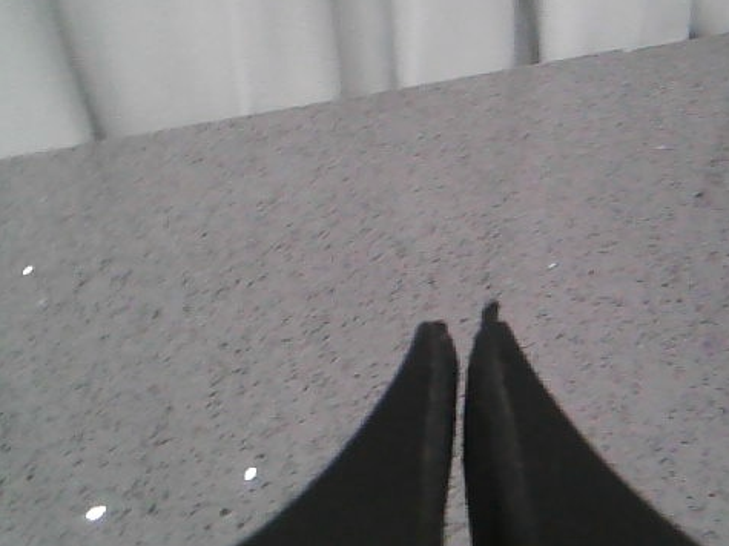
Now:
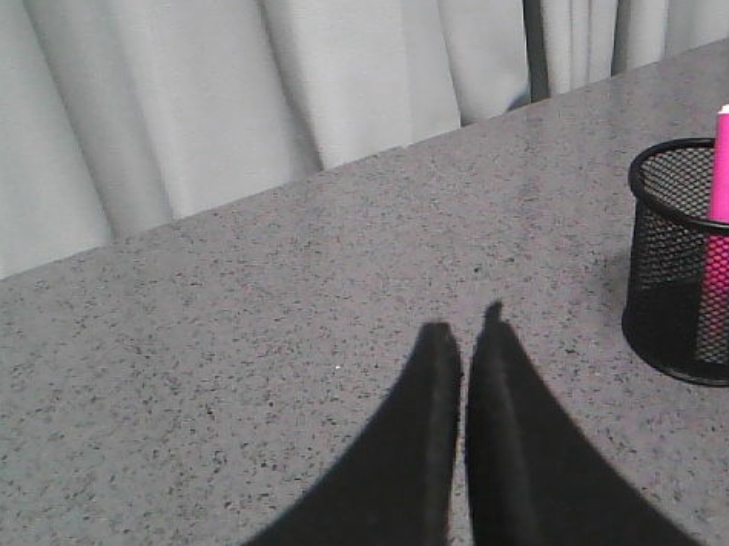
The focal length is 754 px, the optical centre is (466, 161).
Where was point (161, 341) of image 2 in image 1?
[389, 203]
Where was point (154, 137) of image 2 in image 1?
[396, 5]
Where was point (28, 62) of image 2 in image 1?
out of view
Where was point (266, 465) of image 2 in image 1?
hidden
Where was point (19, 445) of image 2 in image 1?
[267, 273]
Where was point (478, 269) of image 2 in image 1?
[700, 194]
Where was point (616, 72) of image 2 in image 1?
out of view
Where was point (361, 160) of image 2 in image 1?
[581, 58]
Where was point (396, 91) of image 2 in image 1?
out of view
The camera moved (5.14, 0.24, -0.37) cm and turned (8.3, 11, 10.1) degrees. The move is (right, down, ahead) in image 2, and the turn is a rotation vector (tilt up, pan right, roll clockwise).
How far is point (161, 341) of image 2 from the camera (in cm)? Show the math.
Same point in image 1: (389, 203)
Lens distortion: small
With the camera's turn undone = (389, 203) rotated by (-8.3, -11, -10.1) degrees = (254, 345)
Disparity in x = 254 - 161 = 93 px
Pixels from centre = 254 - 466 = -212 px
Depth = (focal length × move right - pixels from centre × move ahead) / disparity = (754 × 5.14 - (-212) × (-0.37)) / 93 = (3875.56 - 78.44) / 93 = 3797.12 / 93 = 40.8 cm
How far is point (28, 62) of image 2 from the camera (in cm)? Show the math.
Same point in image 1: out of view, so can't triangulate
Estimated depth ≈ 43.3 cm
